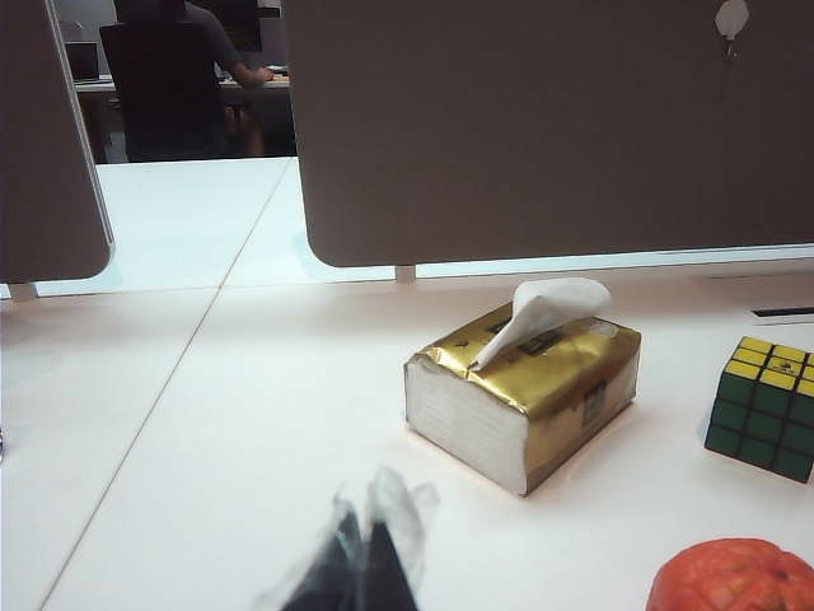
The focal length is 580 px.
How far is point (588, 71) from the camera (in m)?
0.547
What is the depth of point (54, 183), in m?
0.546
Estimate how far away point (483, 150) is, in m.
0.571
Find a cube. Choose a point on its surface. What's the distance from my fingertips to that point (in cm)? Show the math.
Where the fingertips would meet: pixel (361, 538), depth ≈ 9.5 cm
Cube: pixel (766, 407), depth ≈ 33.9 cm
Ahead = object depth − fingertip depth = 33.9 − 9.5 = 24.4 cm
Right of the fingertips ≈ 21.3 cm
Down from the fingertips ≈ 2.1 cm
Distance = √(ahead² + right² + down²) = √(24.4² + 21.3² + 2.1²) = 32.5 cm
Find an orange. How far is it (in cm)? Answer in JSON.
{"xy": [737, 577], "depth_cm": 20.3}
